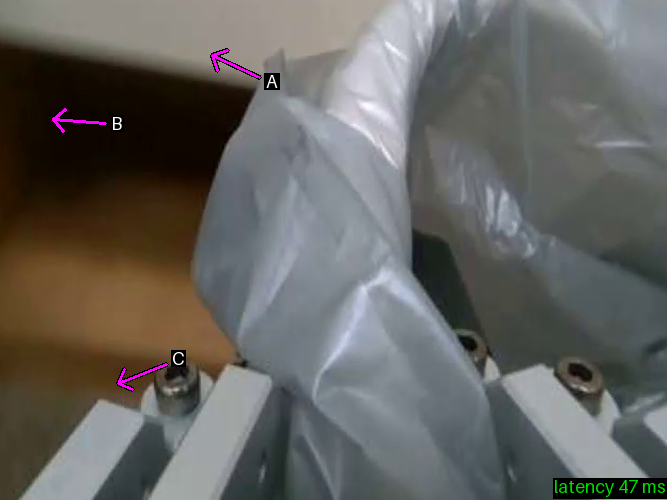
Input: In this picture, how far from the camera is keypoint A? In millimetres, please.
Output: Roughly 321 millimeters from the viewpoint.
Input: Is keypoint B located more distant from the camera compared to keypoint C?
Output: Yes
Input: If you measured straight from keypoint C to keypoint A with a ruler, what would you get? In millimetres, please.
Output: My estimate is 264 millimeters.
